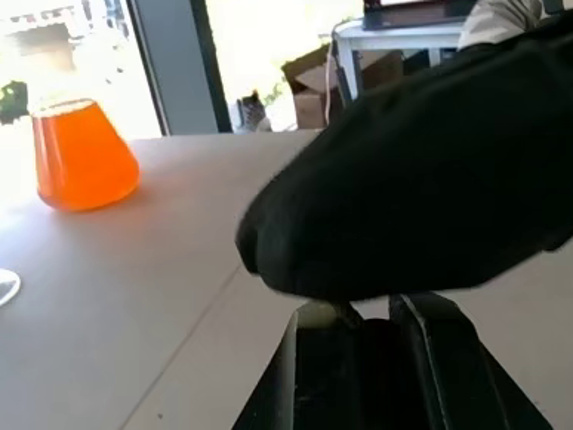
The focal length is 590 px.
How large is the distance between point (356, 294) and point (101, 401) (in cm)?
27.8

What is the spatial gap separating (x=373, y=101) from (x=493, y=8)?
1.055m

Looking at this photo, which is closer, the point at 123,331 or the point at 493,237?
the point at 493,237

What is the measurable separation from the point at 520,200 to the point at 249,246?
0.033m

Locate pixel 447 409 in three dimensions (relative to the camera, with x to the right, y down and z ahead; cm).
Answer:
(1.8, 2.2, 6.3)

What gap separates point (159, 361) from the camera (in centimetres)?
33.0

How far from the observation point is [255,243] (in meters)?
0.072

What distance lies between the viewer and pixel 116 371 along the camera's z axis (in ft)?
1.075

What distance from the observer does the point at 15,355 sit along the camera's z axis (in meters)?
0.363

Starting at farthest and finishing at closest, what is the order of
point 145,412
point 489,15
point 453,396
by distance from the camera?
point 489,15 > point 145,412 > point 453,396

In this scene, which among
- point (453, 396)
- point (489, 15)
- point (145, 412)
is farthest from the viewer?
point (489, 15)

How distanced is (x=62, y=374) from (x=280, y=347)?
0.296m

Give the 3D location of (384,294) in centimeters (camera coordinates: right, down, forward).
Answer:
(1.1, 0.9, 6.7)

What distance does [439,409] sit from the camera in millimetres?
63

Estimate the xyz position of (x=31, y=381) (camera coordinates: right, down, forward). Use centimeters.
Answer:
(-14.7, 9.6, 33.3)

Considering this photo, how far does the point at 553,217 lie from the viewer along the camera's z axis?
71 millimetres

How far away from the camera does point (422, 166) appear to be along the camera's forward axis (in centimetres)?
6.6

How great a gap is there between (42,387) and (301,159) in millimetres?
309

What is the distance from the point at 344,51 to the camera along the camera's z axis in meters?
1.474

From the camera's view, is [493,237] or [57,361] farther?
[57,361]

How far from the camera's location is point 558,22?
9.4 centimetres

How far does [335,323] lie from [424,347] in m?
0.012

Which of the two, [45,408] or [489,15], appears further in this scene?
[489,15]
